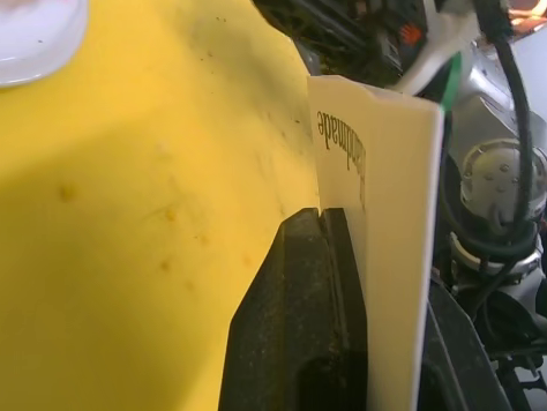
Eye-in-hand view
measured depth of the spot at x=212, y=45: 0.254 m
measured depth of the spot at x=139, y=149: 0.171 m
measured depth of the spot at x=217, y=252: 0.190 m
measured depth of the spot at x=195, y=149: 0.204 m
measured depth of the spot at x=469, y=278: 0.330 m
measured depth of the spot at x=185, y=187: 0.187 m
